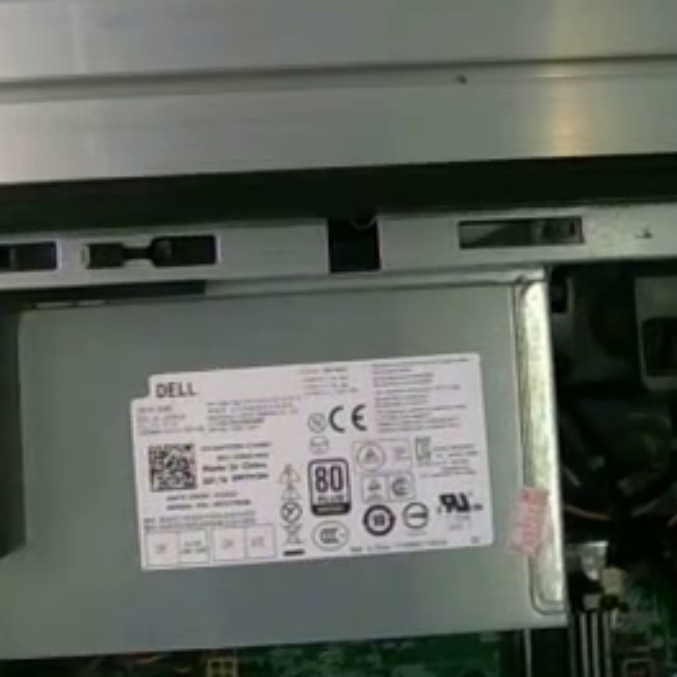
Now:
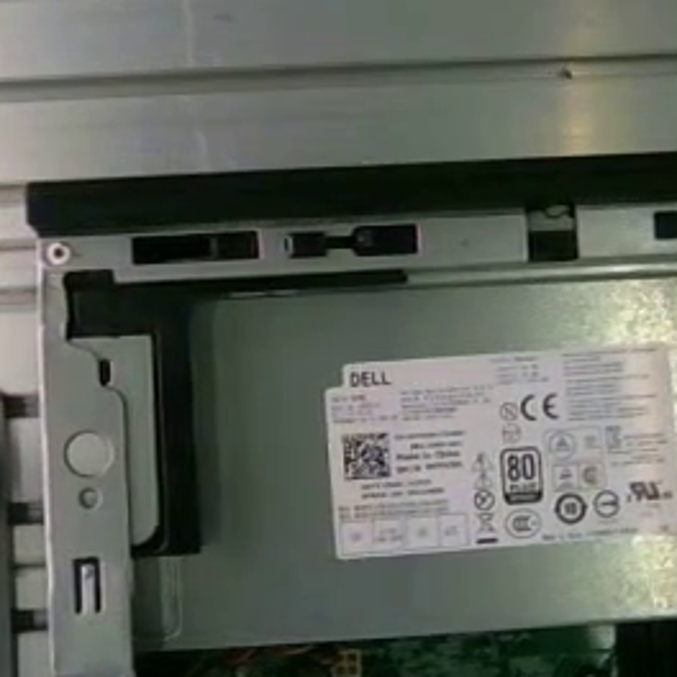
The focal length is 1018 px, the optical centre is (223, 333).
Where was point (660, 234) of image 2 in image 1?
[464, 244]
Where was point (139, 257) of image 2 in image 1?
out of view
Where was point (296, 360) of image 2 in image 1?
[101, 370]
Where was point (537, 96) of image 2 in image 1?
[428, 100]
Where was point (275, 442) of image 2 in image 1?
[80, 453]
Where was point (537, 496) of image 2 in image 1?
[345, 507]
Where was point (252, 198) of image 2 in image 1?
[48, 209]
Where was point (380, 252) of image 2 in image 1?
[179, 263]
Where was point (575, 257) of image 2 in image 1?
[379, 268]
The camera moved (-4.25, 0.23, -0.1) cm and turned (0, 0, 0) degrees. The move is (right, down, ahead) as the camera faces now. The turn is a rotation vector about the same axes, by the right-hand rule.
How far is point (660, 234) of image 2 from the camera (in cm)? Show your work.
Match in image 1: (464, 244)
Lens distortion: small
Without the rotation = (464, 244) rotated by (0, 0, 0) degrees = (464, 244)
Parallax in x = 464 − 660 = -196 px
Pixels from centre = 464 − 223 = 241 px
Depth = (focal length × move right − pixels from centre × move ahead) / parallax = (1018 × (-4.25) − 241 × (-0.1)) / (-196) = (-4326.5 − (-24.1)) / (-196) = -4302.4 / (-196) = 22.0 cm
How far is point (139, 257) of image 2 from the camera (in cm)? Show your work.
Match in image 1: out of view, so can't triangulate
Estimated depth ≈ 21.4 cm
